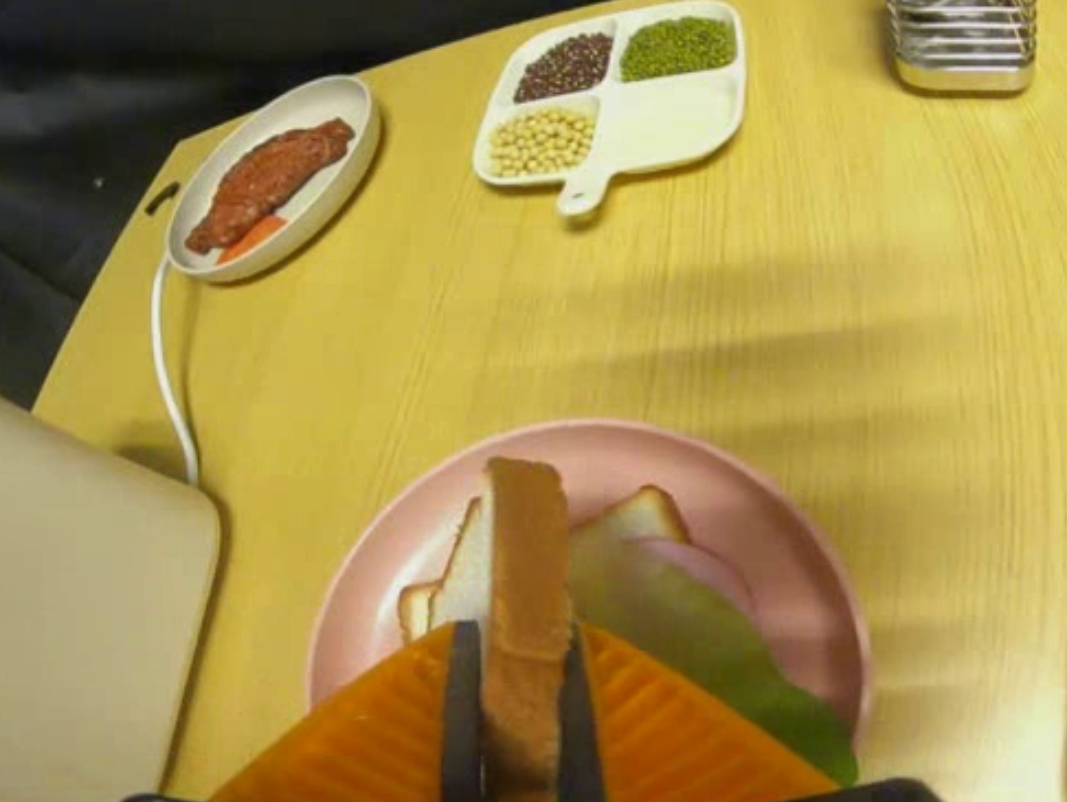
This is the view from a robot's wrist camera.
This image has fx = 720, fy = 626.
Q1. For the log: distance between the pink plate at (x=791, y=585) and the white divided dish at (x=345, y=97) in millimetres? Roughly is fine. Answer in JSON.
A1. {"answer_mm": 516}

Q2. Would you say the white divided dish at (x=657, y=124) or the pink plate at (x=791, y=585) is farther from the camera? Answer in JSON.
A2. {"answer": "white divided dish"}

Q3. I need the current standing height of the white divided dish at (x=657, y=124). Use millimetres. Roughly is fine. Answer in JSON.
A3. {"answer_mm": 17}

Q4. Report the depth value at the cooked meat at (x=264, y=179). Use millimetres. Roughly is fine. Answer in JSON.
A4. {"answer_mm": 516}

